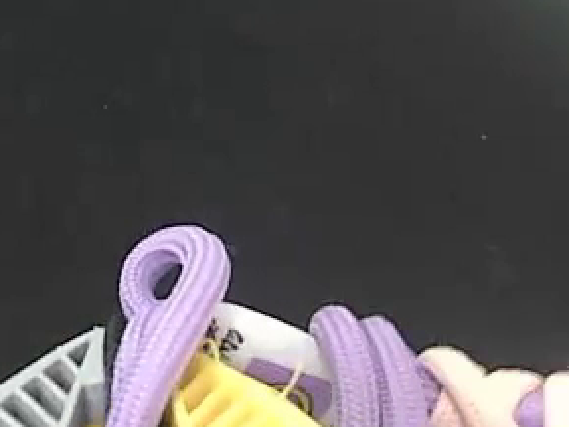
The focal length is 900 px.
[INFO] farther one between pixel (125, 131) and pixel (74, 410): pixel (125, 131)
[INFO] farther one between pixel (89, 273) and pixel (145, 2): pixel (145, 2)
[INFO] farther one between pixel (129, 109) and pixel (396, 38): pixel (396, 38)
